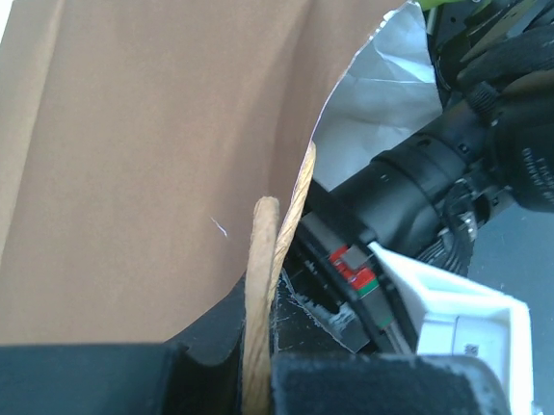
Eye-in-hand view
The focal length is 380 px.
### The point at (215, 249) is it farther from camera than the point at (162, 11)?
no

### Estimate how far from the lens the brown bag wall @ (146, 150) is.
22.8 cm

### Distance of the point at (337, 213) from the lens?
15.5 cm

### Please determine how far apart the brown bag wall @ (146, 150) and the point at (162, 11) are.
9.6 cm

